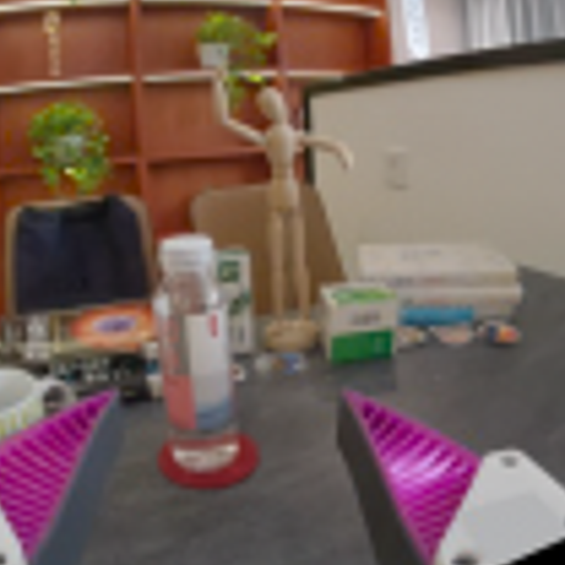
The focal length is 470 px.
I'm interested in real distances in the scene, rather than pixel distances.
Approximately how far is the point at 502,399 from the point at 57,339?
1.634 feet

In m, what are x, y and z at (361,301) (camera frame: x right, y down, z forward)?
(0.092, 0.023, 0.547)

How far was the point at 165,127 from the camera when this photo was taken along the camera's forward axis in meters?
2.368

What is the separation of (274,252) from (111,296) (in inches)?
23.56

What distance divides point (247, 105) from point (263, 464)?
8.042ft

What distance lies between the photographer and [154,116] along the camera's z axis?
2330mm

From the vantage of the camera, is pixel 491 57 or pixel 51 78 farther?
pixel 51 78

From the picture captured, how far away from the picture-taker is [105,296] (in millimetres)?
1036

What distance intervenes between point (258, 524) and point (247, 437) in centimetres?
11.5

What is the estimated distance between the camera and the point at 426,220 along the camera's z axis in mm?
1091

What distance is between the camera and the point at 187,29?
2290 mm

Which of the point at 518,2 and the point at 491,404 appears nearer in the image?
the point at 491,404

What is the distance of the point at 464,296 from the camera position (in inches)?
24.08

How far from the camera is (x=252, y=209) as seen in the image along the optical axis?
1.222 m

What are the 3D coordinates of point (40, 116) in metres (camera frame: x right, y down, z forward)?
(-1.139, -0.762, 1.937)

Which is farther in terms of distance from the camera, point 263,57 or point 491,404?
point 263,57

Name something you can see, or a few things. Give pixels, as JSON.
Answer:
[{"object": "round red coaster", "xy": [209, 475]}, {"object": "tall clear glass", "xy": [203, 339]}]

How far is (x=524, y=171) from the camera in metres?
0.791
